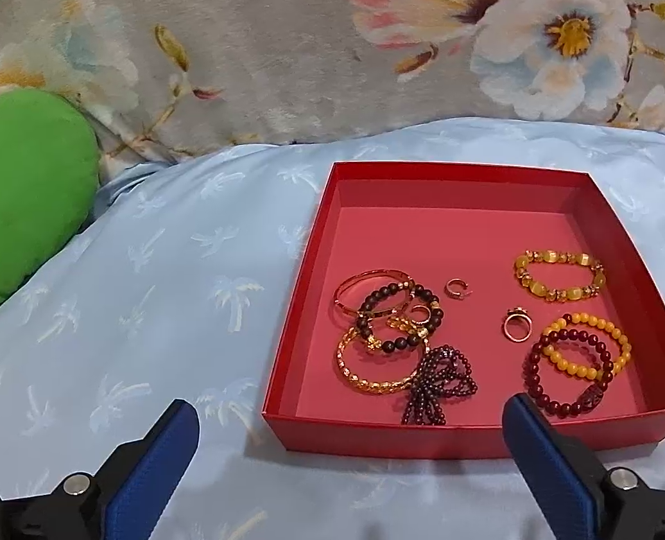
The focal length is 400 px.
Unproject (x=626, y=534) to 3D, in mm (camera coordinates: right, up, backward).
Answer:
(53, -48, -44)

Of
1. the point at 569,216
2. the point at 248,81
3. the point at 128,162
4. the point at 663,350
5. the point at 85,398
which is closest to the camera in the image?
the point at 663,350

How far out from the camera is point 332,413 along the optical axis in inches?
8.80

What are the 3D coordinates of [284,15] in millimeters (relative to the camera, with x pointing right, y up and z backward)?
(-55, 281, -369)

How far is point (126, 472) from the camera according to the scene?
7.2 centimetres

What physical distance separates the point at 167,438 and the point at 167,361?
7.42 inches

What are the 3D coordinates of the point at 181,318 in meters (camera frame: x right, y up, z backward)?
(-0.117, -0.036, -0.289)

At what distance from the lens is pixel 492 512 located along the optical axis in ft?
0.54

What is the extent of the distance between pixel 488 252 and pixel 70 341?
36.3 cm

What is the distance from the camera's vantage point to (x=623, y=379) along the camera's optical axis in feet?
0.67

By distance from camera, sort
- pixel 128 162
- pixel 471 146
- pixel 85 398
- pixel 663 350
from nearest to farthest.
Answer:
pixel 663 350 < pixel 85 398 < pixel 471 146 < pixel 128 162

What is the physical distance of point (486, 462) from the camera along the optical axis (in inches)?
7.28

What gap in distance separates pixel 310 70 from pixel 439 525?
1.504ft

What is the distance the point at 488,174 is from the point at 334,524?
11.78 inches

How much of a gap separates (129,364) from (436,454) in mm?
220

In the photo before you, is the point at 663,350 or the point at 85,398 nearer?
the point at 663,350

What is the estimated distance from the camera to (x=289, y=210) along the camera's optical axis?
37.1cm

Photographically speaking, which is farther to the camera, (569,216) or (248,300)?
(569,216)

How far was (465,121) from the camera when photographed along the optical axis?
0.46 metres

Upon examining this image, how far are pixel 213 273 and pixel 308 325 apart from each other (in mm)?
110

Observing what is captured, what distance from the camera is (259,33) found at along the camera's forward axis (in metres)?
0.39

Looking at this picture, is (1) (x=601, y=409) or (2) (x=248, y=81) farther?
(2) (x=248, y=81)

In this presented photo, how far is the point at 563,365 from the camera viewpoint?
217 mm
